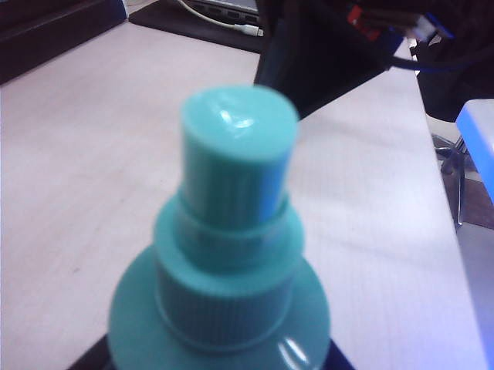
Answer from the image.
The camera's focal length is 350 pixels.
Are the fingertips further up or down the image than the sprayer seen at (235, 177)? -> down
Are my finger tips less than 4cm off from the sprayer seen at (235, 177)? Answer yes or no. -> no
